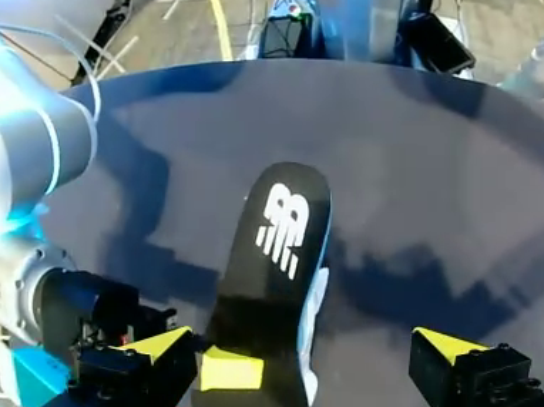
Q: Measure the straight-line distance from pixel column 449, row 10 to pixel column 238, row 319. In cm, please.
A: Straight line: 183.4 cm.
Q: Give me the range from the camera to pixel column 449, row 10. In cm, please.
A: Looks like 120.6 cm.
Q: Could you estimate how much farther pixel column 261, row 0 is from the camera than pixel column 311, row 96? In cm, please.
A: 105.3 cm behind.
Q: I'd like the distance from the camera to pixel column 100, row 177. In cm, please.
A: 56.3 cm, roughly.
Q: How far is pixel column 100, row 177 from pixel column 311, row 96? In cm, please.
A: Best guess: 45.2 cm.
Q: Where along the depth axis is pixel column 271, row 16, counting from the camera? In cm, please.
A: 102.9 cm, roughly.
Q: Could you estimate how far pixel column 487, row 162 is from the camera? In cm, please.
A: Looks like 38.0 cm.
